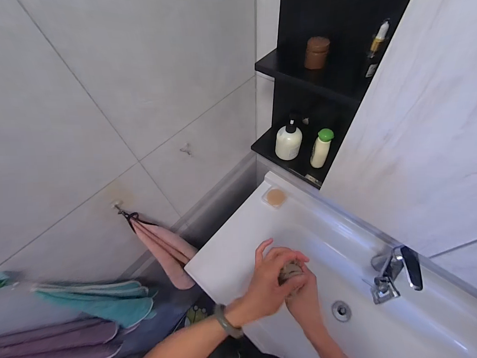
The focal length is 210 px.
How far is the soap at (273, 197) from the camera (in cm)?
84.8
